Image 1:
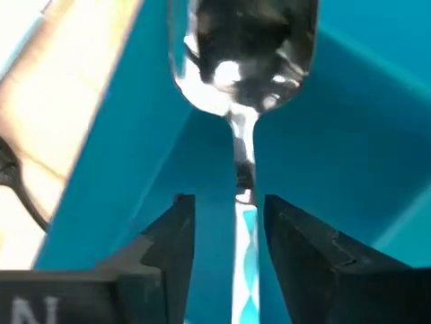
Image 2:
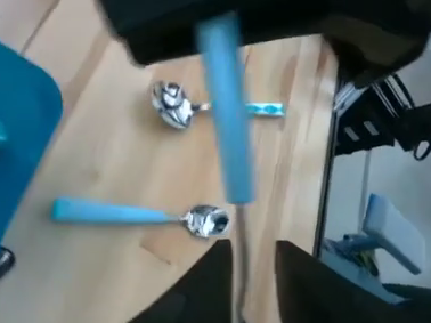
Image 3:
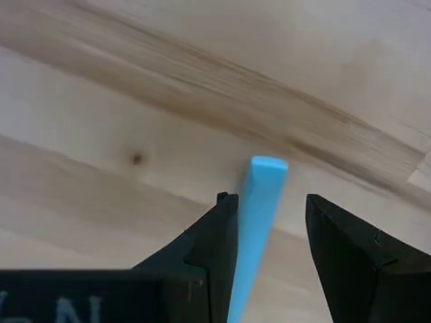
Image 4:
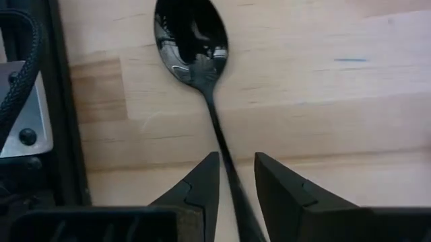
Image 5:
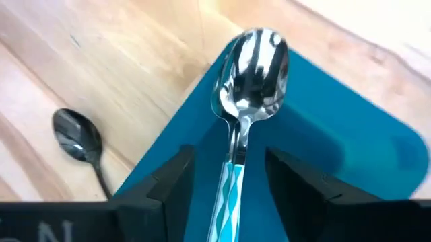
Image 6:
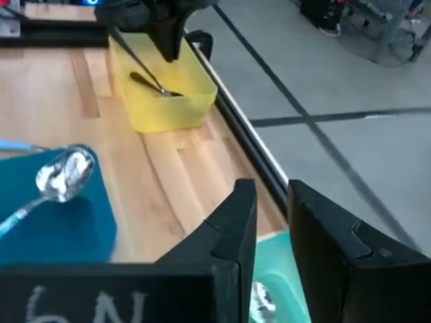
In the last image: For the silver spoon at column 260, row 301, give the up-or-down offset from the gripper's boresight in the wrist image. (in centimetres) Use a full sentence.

The tool-frame vertical offset from the gripper line to the silver spoon at column 260, row 301 comes out to 19.9cm down.

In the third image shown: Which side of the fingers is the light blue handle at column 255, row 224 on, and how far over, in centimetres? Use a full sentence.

For the fingers to line up with the light blue handle at column 255, row 224, the hand should shift 0.9cm left.

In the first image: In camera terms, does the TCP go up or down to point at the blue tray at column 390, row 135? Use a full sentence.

To face the blue tray at column 390, row 135 head-on, the arm should shift in its camera frame up.

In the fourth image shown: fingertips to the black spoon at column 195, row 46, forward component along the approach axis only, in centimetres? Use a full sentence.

For the fingertips to be even with the black spoon at column 195, row 46, the arm must advance 3.2cm.

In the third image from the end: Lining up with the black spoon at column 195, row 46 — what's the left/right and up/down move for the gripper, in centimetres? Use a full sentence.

In the plane at right angles to the fingers, the tool must move to align with the black spoon at column 195, row 46 by 2.2cm left and 5.4cm up.

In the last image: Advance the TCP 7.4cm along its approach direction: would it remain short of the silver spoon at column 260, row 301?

yes

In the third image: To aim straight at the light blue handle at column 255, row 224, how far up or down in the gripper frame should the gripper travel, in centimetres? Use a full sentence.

In the eye-in-hand camera, the up/down gap between the gripper's aim and the light blue handle at column 255, row 224 is 1.4cm down.

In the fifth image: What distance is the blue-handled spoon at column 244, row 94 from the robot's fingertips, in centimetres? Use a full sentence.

The distance from the fingertips to the blue-handled spoon at column 244, row 94 is 3.8cm.

